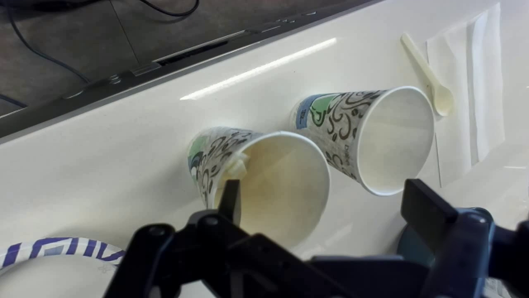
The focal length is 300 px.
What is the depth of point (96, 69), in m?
0.923
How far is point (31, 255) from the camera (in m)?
0.203
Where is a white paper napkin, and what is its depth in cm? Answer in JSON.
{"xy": [463, 51], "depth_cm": 42.4}
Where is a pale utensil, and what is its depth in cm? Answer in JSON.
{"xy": [441, 98], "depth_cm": 41.6}
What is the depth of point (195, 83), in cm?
26.3
